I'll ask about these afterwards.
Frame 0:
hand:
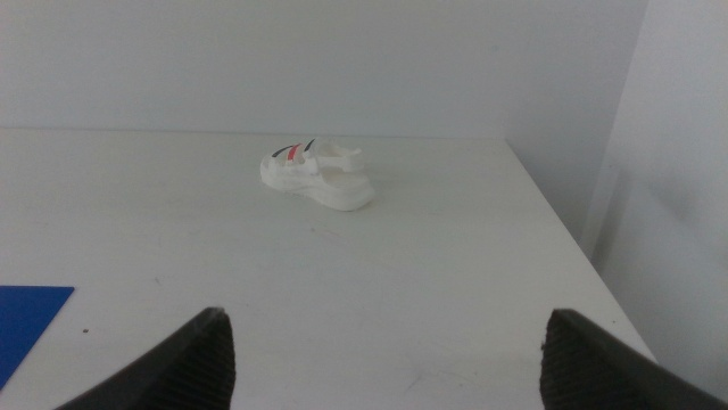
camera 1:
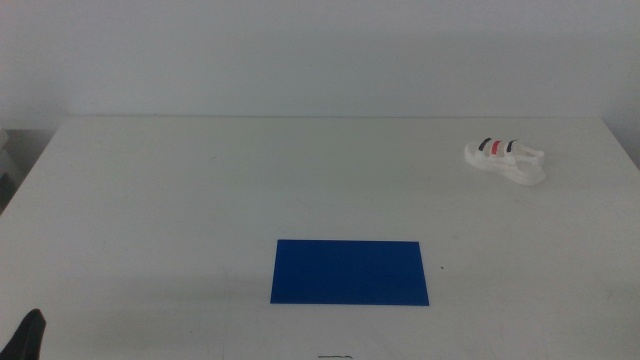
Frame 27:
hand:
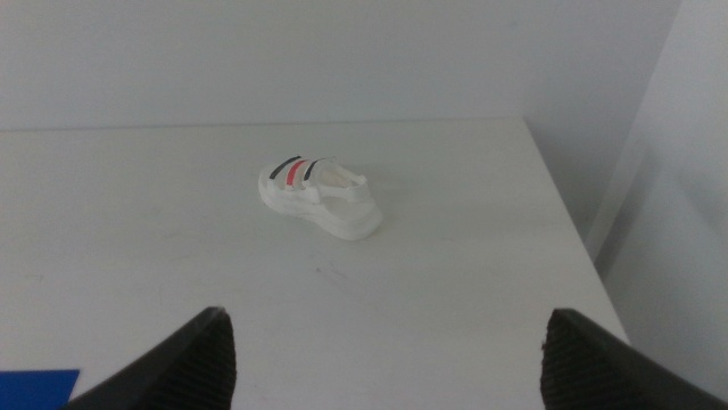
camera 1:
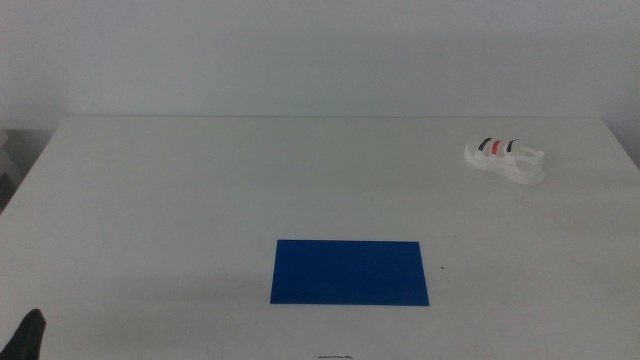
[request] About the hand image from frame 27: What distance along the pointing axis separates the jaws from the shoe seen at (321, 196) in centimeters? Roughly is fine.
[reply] 33
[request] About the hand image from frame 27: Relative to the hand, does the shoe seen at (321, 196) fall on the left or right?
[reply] left
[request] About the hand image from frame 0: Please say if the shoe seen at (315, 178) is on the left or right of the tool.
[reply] left
